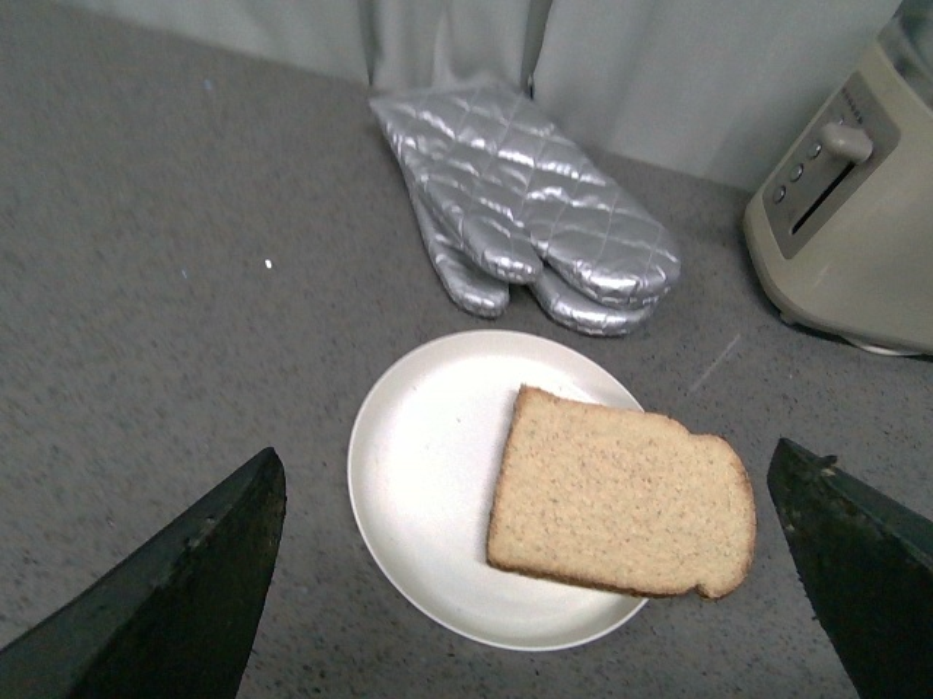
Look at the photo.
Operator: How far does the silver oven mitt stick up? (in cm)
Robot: ~4.9 cm.
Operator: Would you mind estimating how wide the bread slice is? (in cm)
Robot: ~14.1 cm.
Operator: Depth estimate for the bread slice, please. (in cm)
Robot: ~31.8 cm.
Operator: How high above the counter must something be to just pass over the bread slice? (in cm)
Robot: ~3.3 cm.
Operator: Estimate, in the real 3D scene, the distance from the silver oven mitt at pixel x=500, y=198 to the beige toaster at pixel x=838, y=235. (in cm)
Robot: ~24.0 cm.
